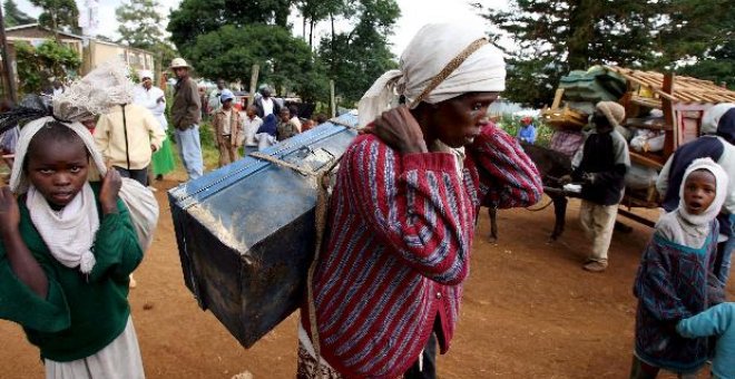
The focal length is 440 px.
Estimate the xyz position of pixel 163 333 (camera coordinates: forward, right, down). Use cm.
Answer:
(328, -150, 106)

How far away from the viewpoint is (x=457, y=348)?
130 inches

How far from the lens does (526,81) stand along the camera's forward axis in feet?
45.3

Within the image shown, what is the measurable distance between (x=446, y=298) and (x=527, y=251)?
14.7ft

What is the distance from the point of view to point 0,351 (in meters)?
2.93

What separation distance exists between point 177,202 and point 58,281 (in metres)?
0.58

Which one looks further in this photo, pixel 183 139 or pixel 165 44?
pixel 165 44

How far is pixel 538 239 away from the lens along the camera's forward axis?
6.14 metres

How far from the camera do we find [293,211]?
1294 millimetres

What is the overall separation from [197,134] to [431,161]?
673cm

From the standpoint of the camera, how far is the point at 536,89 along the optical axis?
13773mm

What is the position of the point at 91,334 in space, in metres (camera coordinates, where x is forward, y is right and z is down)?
(1.59, -0.99, 0.52)

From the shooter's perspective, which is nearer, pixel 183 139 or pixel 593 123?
pixel 593 123

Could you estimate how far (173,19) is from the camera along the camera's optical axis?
2078 centimetres

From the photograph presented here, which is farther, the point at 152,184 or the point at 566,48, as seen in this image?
the point at 566,48

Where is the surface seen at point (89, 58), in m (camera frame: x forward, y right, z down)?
(6.71, -4.19, -1.97)

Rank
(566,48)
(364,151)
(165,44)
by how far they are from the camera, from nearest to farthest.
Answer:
(364,151)
(566,48)
(165,44)

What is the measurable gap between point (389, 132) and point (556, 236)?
560cm

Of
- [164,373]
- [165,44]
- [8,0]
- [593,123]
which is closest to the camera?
[164,373]

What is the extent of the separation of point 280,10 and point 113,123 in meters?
18.9

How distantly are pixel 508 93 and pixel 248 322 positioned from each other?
14.4 meters

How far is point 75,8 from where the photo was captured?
3112 cm

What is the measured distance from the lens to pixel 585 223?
5.31 metres
